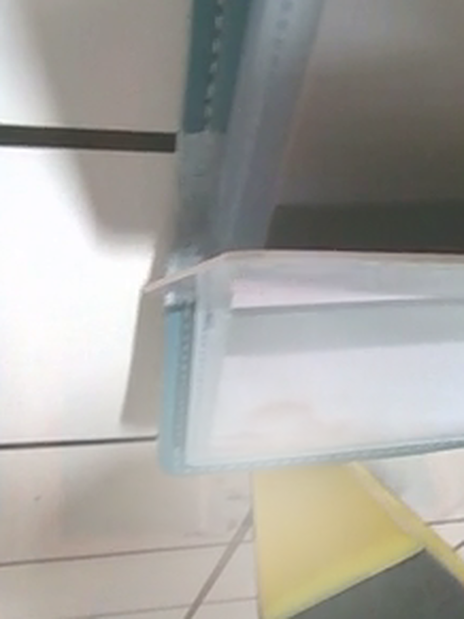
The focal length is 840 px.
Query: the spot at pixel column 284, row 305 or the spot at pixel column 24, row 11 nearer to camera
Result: spot at pixel column 24, row 11
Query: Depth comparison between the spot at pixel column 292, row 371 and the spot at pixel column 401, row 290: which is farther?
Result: spot at pixel column 292, row 371
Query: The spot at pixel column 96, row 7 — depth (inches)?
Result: 3.3
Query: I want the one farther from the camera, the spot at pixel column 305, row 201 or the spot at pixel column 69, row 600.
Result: spot at pixel column 69, row 600
